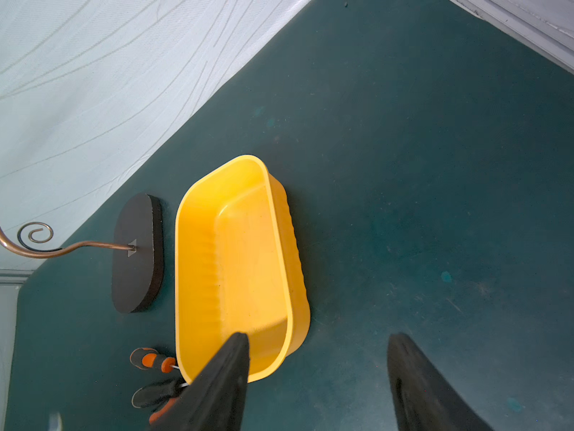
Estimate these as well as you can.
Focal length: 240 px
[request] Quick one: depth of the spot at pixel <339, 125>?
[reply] Around 351 mm.
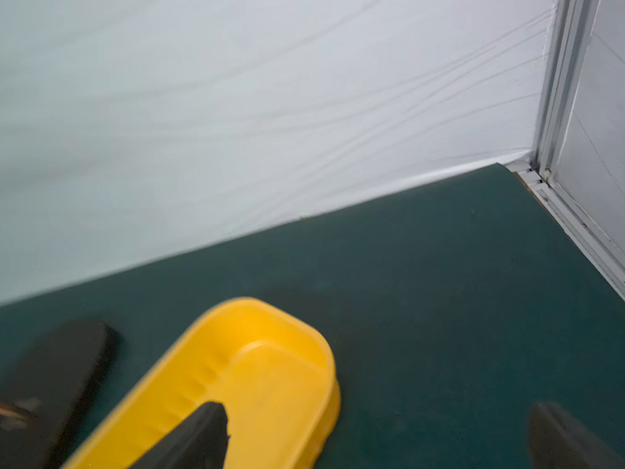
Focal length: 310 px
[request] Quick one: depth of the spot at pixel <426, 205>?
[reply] Around 454 mm.
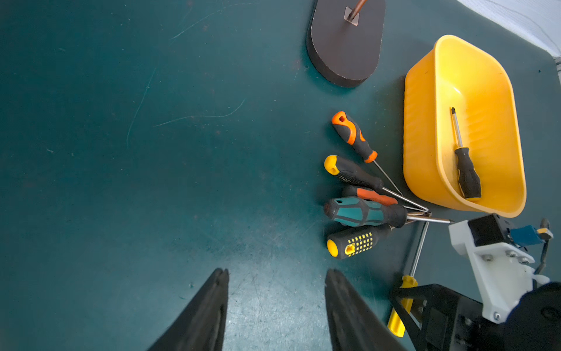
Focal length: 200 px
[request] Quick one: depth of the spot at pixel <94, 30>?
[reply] Around 220 mm.
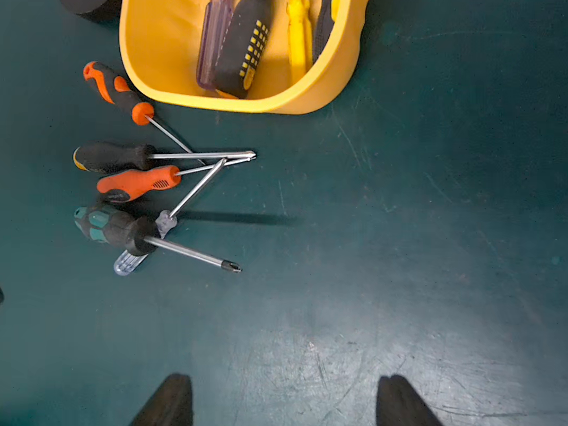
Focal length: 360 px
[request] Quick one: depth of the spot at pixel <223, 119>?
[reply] Around 286 mm.
